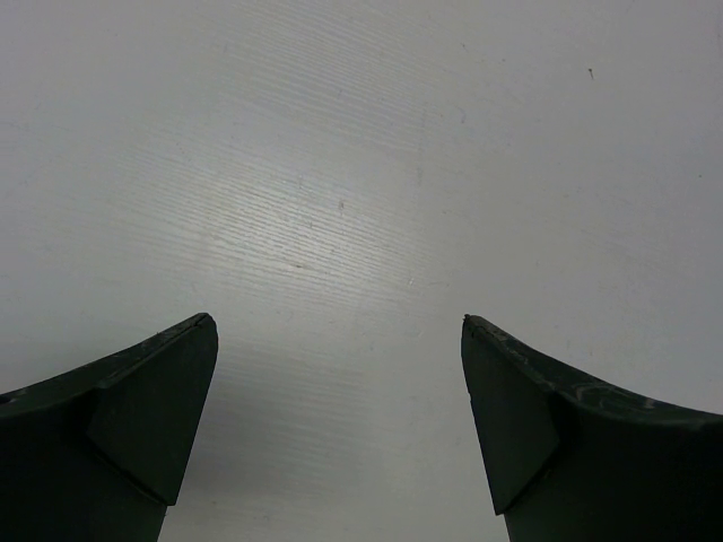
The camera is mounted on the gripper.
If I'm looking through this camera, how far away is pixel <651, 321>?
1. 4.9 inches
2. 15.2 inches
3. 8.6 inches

2. 15.2 inches

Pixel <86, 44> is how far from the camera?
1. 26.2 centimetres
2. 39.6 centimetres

1. 26.2 centimetres

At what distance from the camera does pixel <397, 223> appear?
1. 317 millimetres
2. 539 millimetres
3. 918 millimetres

1. 317 millimetres

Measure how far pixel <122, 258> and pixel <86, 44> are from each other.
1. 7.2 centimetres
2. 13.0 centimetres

2. 13.0 centimetres

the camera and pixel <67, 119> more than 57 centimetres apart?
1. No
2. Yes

1. No

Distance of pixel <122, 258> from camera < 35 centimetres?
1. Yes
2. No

1. Yes

